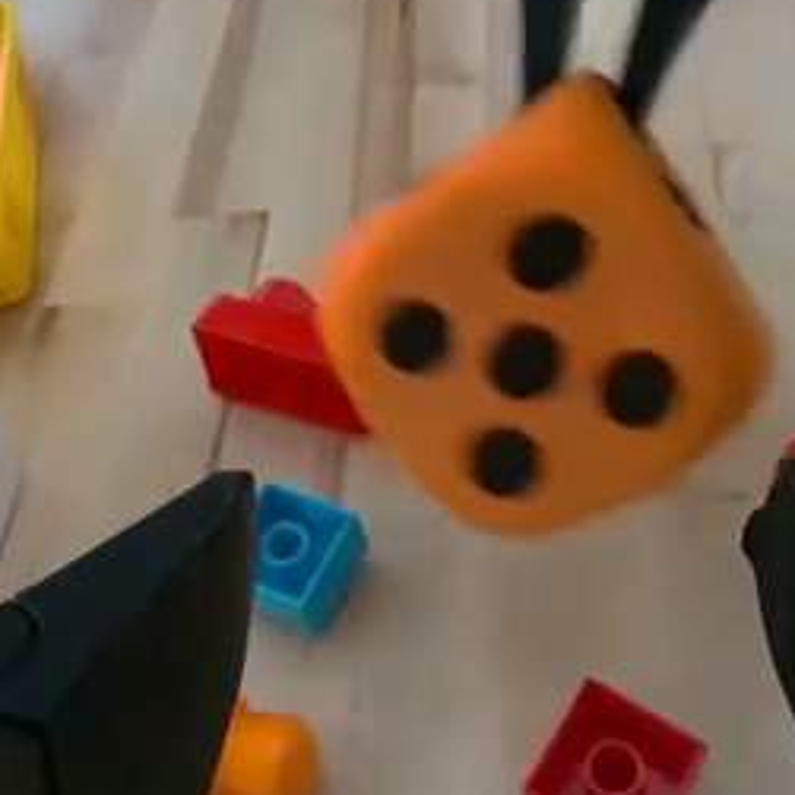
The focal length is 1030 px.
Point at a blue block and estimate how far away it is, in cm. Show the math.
Position in the image: (311, 530)
Endpoints: (277, 618), (322, 499)
Size in pixels = √((322 − 277)² + (618 − 499)²) = 127 px
Physical size ≈ 3.5 cm
Depth = focal length × physical size ÷ size in pixels = 1030 × 3.5 ÷ 127 = 28.4 cm
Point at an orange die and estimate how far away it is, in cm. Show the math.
Position in the image: (543, 321)
Endpoints: (434, 174), (653, 489)
Size in pixels = √((653 − 434)² + (489 − 174)²) = 384 px
Physical size ≈ 7.7 cm
Depth = focal length × physical size ÷ size in pixels = 1030 × 7.7 ÷ 384 = 20.7 cm
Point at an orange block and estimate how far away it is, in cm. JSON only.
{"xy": [267, 774], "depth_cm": 24.4}
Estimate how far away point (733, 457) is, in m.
0.308
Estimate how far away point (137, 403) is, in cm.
36.2
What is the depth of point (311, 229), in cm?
40.6
